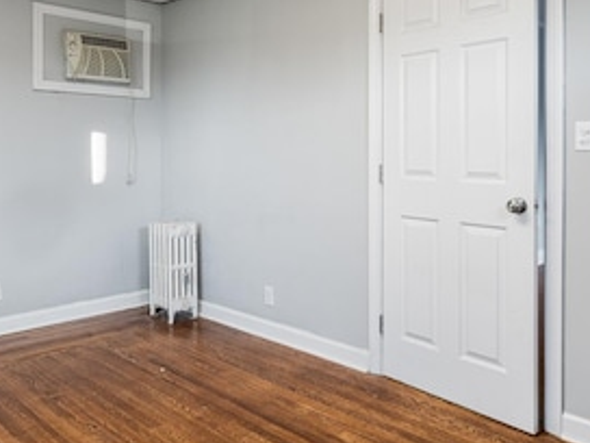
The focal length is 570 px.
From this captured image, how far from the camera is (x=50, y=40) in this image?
3.71 meters

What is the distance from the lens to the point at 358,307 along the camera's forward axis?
3347 mm

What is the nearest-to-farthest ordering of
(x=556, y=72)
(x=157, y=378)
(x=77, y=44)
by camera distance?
(x=556, y=72)
(x=157, y=378)
(x=77, y=44)

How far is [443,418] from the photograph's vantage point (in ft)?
9.26

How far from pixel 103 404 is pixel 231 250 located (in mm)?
1509

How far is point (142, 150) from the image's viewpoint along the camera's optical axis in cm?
436

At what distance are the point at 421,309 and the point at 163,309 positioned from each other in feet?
6.86

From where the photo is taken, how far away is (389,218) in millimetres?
3130

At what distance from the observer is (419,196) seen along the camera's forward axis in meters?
2.98

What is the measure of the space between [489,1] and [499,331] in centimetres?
151

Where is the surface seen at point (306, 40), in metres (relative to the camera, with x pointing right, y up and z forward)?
(0.06, 1.13, 3.40)

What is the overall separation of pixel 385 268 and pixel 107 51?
8.17ft

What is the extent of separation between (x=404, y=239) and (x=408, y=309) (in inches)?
14.2

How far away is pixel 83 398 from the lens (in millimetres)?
2864

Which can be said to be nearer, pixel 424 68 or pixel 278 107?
pixel 424 68

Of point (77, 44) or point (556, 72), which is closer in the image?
point (556, 72)

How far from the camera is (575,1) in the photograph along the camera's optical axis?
7.88 ft

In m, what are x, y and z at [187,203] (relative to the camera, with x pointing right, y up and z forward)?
(-0.85, 0.16, 4.35)

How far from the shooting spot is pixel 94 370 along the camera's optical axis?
3.20 meters

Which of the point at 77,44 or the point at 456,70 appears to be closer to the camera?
the point at 456,70

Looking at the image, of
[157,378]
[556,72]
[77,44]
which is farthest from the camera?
[77,44]

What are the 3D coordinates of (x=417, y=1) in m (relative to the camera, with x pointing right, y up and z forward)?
(0.62, 1.14, 2.85)

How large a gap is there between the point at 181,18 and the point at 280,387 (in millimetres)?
2804
